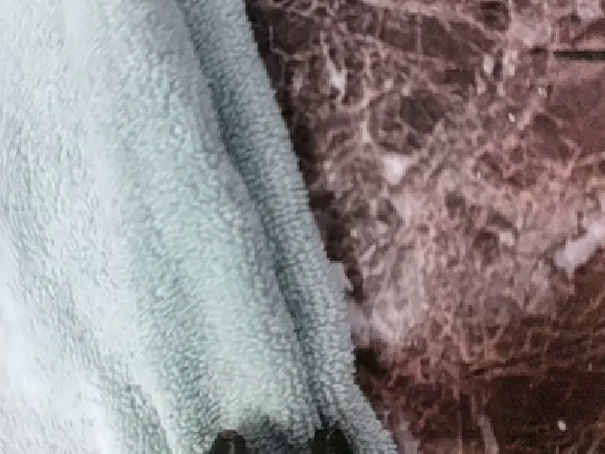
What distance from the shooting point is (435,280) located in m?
0.09

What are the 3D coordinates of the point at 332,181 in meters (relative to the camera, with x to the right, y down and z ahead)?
(0.006, -0.009, 0.100)

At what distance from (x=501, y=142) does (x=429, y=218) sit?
1.9 centimetres

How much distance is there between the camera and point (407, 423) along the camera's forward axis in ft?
0.31

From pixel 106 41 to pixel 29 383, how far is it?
0.347 feet

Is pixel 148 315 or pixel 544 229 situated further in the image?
pixel 148 315

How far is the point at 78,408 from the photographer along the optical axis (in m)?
0.13

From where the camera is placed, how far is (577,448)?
0.265 feet

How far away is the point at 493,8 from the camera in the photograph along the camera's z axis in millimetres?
83

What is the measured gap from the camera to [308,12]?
0.327ft

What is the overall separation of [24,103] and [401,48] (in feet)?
0.35

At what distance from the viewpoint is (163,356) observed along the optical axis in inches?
4.21

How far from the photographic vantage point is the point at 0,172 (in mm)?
137

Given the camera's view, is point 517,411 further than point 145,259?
No

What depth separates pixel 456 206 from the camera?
0.09 meters

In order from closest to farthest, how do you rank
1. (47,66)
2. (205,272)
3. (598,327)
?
(598,327) < (205,272) < (47,66)

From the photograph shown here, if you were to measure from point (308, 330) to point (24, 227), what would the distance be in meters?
0.09

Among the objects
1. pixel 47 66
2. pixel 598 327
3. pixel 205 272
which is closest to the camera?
pixel 598 327

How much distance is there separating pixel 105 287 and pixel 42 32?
0.252 feet

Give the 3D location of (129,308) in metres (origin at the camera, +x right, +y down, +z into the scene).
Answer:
(-0.039, 0.019, 0.112)

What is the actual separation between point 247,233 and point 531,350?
0.189 feet

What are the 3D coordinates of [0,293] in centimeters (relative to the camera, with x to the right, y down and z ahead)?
(-9.5, 2.2, 14.1)

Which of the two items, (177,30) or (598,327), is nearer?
(598,327)
